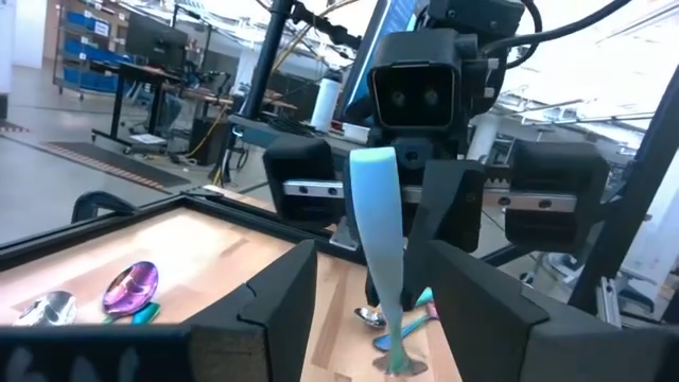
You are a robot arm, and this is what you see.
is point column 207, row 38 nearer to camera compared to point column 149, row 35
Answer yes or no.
No.
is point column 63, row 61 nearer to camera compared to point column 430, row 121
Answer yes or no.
No.
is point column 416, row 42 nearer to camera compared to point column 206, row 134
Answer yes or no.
Yes.
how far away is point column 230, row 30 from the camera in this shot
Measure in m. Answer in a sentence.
From the lens, point column 230, row 30 is about 4.65 m away.
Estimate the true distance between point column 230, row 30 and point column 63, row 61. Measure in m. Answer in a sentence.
The Euclidean distance from point column 230, row 30 to point column 63, row 61 measures 2.26 m.
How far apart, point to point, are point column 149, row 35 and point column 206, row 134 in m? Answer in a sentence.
The actual distance between point column 149, row 35 and point column 206, row 134 is close to 1.21 m.
